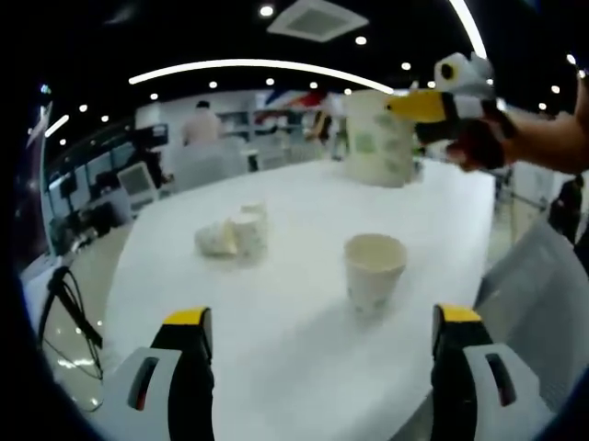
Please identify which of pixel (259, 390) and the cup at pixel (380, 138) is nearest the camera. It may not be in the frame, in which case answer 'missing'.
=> pixel (259, 390)
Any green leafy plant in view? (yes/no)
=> no
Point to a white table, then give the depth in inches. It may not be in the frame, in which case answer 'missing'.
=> (305, 367), 7 inches
